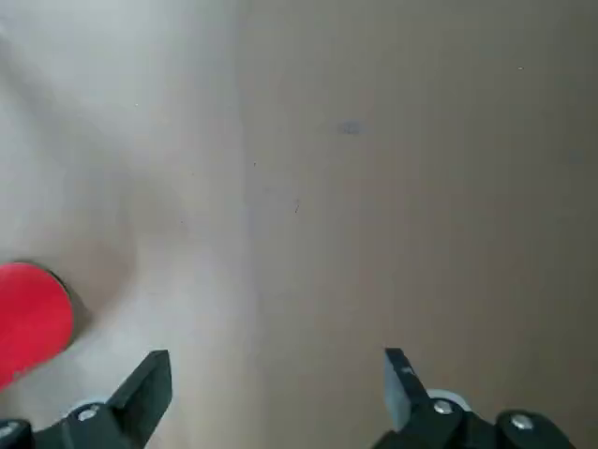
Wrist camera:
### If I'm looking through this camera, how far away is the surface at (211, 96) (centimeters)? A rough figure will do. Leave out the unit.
58

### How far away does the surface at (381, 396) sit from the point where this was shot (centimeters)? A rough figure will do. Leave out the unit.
62

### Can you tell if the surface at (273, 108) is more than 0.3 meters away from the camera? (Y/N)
Y.

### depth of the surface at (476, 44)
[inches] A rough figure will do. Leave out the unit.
22

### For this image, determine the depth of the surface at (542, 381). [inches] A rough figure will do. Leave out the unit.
24

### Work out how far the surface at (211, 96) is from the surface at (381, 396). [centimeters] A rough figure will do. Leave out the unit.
58

